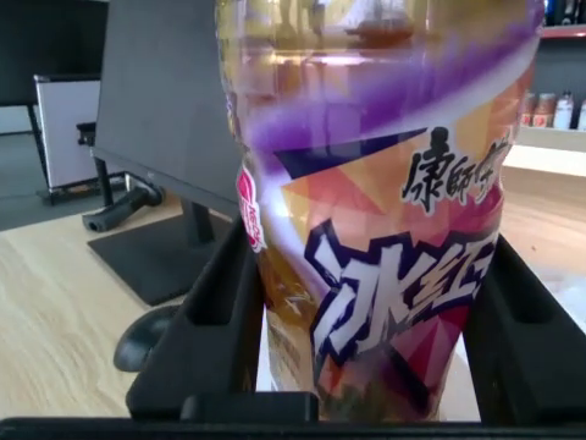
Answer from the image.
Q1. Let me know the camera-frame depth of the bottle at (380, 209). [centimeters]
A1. 6.8 cm.

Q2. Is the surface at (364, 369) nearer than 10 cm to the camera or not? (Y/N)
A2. Y.

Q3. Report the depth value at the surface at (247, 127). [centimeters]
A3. 7.4 cm.

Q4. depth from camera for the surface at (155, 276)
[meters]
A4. 0.491 m.

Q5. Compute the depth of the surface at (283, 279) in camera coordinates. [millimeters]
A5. 85 mm.

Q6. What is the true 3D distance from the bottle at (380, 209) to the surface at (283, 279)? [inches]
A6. 1.1 in.

